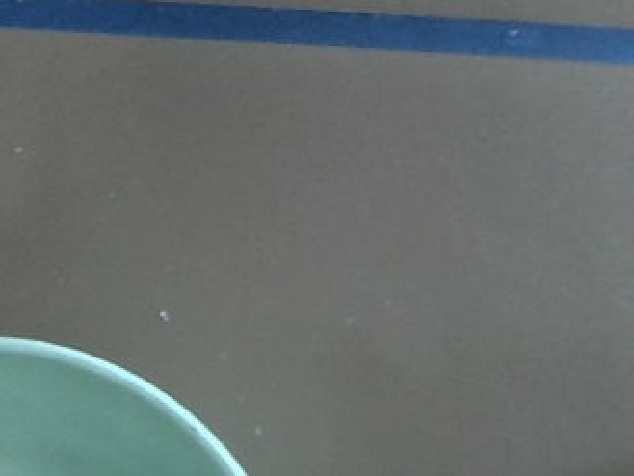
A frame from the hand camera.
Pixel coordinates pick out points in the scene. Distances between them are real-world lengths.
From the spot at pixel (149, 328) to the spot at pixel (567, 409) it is 11.4 centimetres.
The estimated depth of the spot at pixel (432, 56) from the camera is 24.4 centimetres.
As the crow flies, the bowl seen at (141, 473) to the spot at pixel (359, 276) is 7.5 centimetres.
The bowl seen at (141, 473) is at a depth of 22.6 centimetres.
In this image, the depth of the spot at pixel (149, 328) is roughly 24.0 centimetres.
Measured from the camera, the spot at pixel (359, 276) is 24.2 centimetres away.
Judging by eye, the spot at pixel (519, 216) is 24.3 centimetres from the camera.
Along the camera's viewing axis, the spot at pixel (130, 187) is 24.2 centimetres out.
